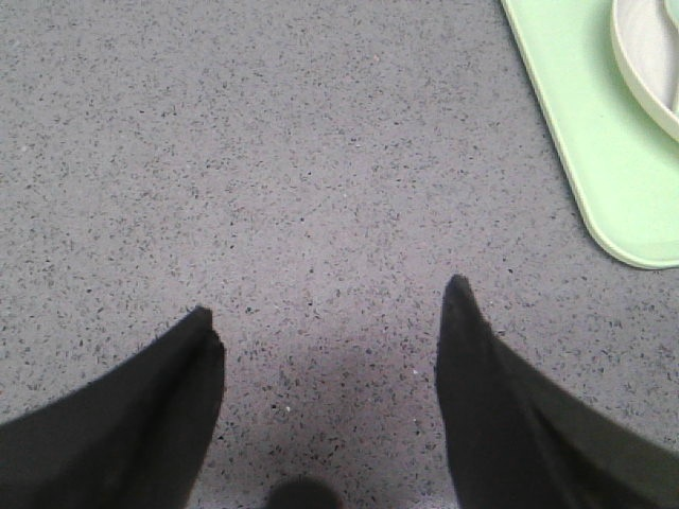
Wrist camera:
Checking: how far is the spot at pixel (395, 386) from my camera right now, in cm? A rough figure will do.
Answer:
27
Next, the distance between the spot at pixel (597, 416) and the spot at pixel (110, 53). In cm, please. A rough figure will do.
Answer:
37
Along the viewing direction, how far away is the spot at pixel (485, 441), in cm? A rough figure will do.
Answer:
9
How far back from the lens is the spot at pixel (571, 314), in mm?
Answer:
288
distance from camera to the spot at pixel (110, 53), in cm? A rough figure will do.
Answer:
36
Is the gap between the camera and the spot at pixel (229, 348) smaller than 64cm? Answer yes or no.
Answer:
Yes.
